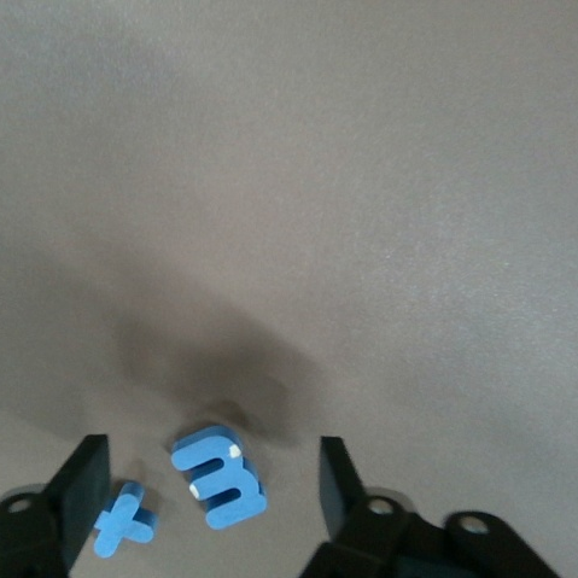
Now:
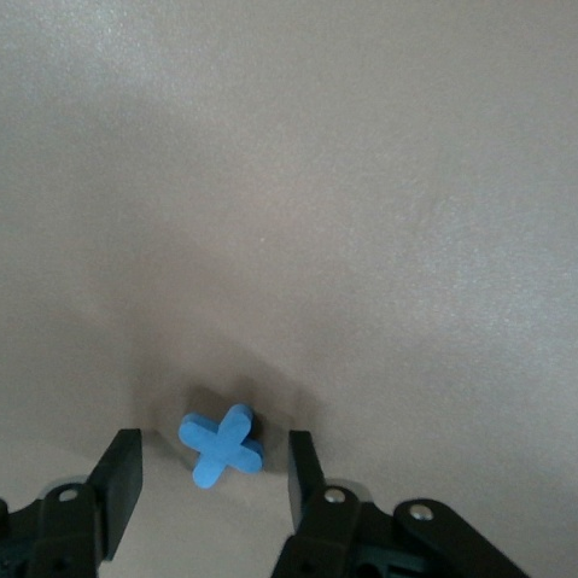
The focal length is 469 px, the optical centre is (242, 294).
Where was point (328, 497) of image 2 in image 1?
on the gripper
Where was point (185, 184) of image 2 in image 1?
[76, 301]
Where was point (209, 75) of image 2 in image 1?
[96, 207]
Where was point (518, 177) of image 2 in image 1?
[375, 305]
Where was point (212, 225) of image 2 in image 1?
[102, 337]
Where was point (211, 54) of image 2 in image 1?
[97, 189]
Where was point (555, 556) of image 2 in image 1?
out of view
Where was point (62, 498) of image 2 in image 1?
on the gripper
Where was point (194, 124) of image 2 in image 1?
[83, 250]
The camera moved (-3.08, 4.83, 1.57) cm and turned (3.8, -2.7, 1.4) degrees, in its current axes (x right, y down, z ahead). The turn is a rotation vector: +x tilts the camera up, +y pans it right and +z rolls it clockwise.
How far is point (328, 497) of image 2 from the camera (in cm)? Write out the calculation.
In image 1: it moves with the camera, so can't triangulate
Depth by eye ≈ 11.5 cm
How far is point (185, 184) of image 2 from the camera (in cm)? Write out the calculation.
In image 1: (76, 301)
Lens distortion: small
With the camera's turn undone = (76, 301) rotated by (-3.8, 2.7, -1.4) degrees = (101, 336)
Shift in y = 336 − 184 = 152 px
Pixels from centre = 336 − 294 = 42 px
Depth = (focal length × move down − pixels from centre × move ahead) ÷ shift = (469 × 4.83 − 42 × 1.57) ÷ 152 = (2265.27 − 65.94) ÷ 152 = 2199.33 ÷ 152 = 14.5 cm
